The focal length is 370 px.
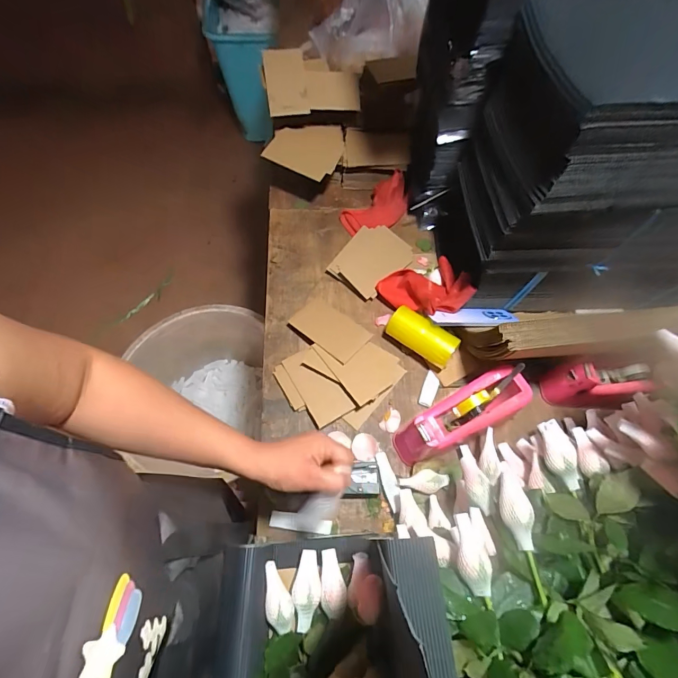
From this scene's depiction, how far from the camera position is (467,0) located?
47.3 cm

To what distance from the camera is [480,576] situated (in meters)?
0.40

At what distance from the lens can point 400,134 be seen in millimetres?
834

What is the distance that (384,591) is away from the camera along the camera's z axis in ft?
1.36

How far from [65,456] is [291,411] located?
417 mm

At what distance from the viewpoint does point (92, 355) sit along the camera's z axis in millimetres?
388

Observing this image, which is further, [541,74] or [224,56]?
[224,56]

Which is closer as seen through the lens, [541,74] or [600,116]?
[600,116]

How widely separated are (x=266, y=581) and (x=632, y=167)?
0.62 meters

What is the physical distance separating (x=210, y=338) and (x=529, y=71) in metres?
1.14

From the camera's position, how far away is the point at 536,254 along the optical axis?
1.746ft

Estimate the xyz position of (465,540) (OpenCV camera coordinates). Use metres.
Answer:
(0.145, 0.230, 0.419)

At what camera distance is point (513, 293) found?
0.65 metres

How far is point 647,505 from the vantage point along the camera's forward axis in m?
0.42

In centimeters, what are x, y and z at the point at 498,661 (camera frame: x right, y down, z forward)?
(16.0, 32.2, 36.5)

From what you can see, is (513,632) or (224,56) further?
(224,56)

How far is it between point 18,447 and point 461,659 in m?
0.45

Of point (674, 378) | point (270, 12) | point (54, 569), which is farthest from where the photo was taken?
point (270, 12)

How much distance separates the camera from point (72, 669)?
0.18 metres

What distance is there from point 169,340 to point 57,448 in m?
1.16

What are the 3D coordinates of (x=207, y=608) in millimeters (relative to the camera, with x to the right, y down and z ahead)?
(-138, 283, 393)

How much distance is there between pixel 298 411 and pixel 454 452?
0.27 meters

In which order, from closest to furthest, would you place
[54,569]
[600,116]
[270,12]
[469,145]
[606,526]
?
1. [54,569]
2. [600,116]
3. [606,526]
4. [469,145]
5. [270,12]
